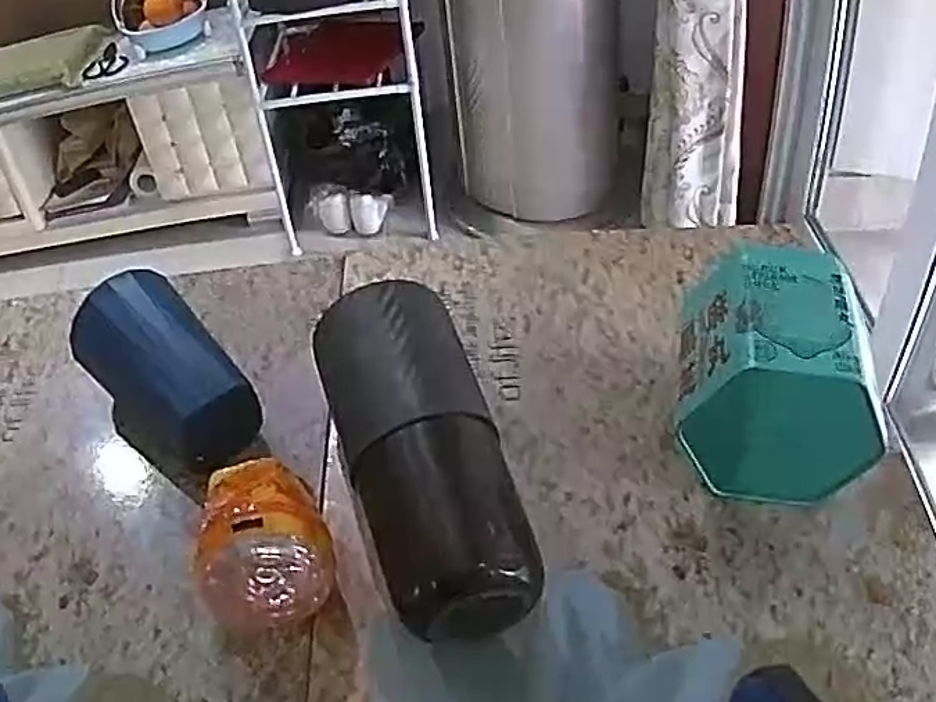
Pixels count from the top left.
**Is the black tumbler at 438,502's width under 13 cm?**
yes

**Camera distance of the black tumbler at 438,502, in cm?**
approx. 36.2 cm

